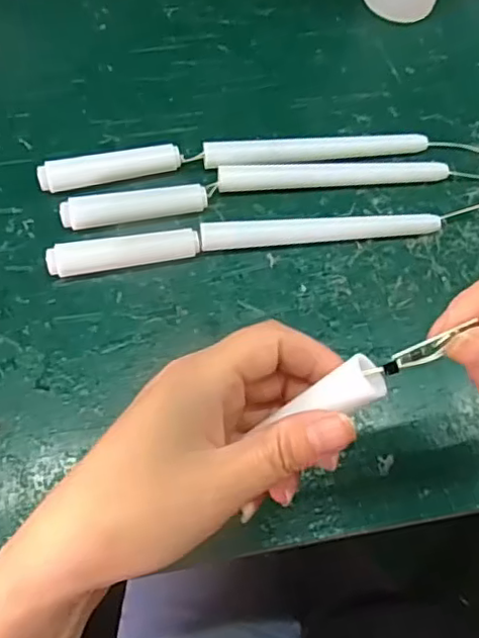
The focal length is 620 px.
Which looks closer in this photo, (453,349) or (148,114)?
(453,349)

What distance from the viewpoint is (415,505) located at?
0.338 meters

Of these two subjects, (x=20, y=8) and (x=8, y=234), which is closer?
(x=8, y=234)

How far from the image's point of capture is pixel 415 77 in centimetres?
44.7

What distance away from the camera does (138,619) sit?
1.651 ft

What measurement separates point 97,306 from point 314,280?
0.435 feet

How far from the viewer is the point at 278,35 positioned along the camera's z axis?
0.453 m

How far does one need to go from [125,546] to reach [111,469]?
0.025 metres

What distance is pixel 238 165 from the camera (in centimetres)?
39.5

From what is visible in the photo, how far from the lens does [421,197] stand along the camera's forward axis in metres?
0.408

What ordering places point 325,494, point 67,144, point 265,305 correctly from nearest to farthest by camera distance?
point 325,494 → point 265,305 → point 67,144

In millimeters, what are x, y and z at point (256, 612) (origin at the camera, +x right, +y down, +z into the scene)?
(12, 223, 495)

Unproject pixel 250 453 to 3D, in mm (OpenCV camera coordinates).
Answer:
(4, 45, 216)

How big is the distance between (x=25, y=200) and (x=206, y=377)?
231mm

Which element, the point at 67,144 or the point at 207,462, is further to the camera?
the point at 67,144

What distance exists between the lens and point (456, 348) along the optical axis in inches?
8.34

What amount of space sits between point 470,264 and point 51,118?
0.970 feet

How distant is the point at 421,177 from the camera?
0.408 m

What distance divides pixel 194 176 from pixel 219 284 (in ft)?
0.256

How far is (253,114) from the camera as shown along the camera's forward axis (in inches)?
16.80

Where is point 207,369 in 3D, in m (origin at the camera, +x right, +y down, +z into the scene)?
(-0.011, 0.018, 0.223)

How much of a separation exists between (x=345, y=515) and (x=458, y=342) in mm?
156

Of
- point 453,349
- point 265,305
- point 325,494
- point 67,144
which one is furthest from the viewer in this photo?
point 67,144
